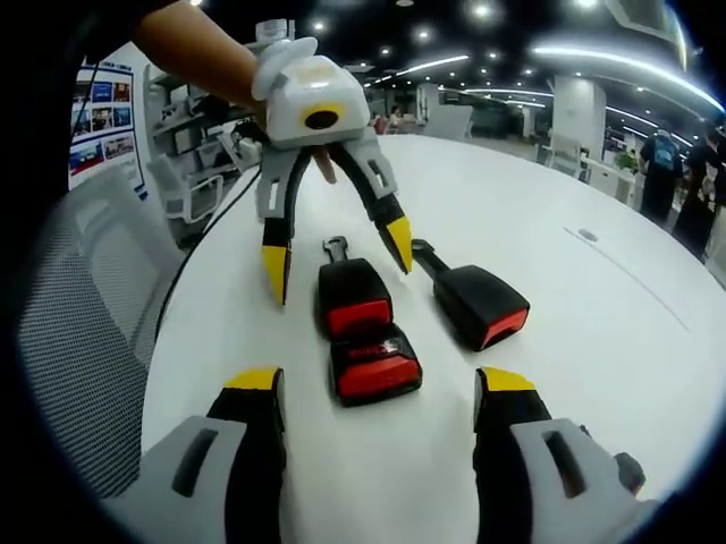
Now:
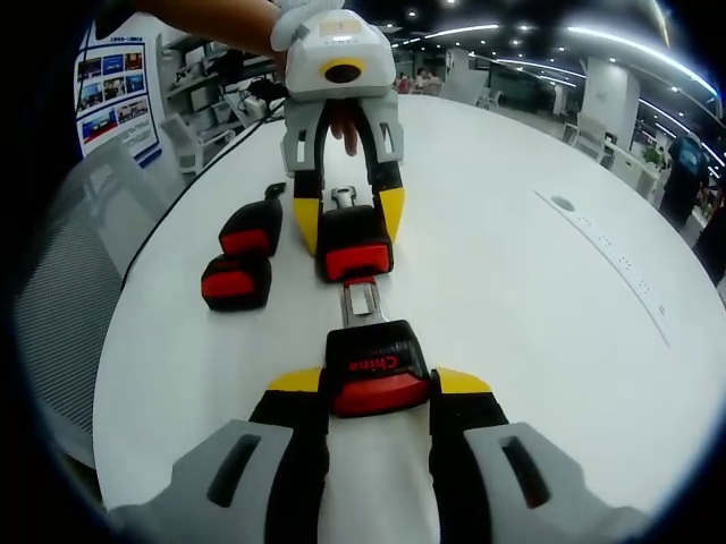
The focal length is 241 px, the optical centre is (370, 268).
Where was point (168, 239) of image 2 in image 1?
[213, 304]
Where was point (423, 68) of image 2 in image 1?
[397, 106]
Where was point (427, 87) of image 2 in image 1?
[401, 125]
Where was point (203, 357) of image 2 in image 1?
[387, 460]
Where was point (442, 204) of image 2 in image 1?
[515, 254]
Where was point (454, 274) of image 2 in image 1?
[558, 315]
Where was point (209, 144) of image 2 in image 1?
[195, 190]
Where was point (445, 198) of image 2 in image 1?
[513, 248]
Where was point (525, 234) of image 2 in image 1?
[578, 270]
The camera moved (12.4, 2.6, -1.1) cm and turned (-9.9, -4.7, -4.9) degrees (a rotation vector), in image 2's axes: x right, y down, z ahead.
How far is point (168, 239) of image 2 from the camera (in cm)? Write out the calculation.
In image 1: (213, 304)
Lens distortion: too large to triangulate
Estimated depth ≈ 23.7 cm
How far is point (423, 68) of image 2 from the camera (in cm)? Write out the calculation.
In image 1: (397, 106)
Lens distortion: too large to triangulate
Estimated depth ≈ 404.7 cm
